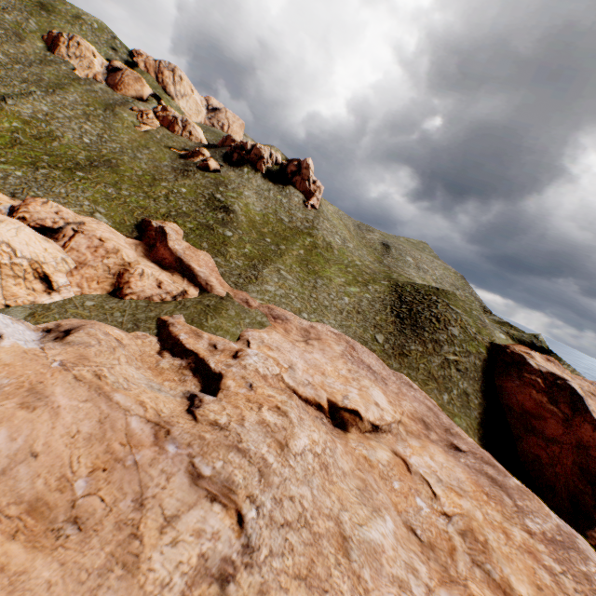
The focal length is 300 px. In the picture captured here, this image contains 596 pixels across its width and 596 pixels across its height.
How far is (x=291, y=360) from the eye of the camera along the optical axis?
86.6 ft

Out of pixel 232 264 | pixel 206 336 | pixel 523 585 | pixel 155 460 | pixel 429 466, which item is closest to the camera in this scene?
pixel 155 460

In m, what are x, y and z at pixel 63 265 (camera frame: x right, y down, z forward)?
(-21.66, -2.97, 27.56)

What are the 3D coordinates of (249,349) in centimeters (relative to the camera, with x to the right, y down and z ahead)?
(-391, 413, 2383)

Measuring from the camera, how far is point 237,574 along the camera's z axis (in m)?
10.8

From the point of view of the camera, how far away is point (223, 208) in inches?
2010

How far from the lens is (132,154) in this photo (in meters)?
56.8

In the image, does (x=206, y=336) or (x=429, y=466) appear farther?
(x=206, y=336)

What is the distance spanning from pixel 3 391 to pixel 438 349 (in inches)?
1552

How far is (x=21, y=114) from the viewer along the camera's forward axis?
49688mm

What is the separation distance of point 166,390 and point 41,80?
7797 cm

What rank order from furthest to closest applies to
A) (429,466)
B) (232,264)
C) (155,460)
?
(232,264) > (429,466) > (155,460)

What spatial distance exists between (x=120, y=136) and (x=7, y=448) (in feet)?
219

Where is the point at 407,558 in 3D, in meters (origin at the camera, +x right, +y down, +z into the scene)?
(5.51, 13.11, 15.01)

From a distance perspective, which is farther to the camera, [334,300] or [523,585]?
[334,300]

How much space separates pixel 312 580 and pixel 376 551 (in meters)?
4.25

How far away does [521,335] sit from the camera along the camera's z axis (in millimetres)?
54844

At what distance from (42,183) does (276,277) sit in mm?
32788

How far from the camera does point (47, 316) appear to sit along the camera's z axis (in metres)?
24.5

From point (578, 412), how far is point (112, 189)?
64085mm

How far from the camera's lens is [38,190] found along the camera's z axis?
37562 mm

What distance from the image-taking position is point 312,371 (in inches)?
1023

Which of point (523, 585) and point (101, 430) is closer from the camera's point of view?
point (101, 430)
